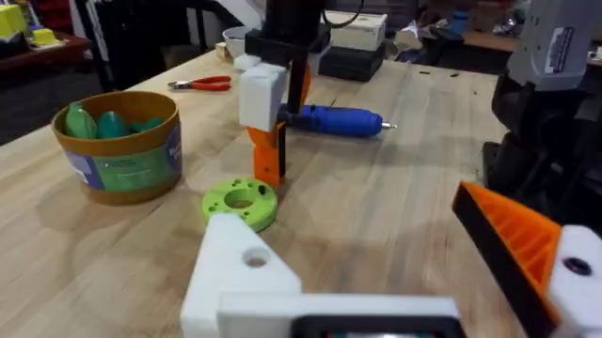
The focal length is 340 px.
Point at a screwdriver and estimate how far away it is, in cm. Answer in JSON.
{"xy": [354, 122], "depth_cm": 55.2}
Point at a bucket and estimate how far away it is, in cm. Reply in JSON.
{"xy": [126, 167], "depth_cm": 38.8}
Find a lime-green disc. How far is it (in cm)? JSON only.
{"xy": [243, 196], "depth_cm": 42.6}
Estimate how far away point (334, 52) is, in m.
0.792
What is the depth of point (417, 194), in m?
0.458
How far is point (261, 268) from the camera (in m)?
0.131
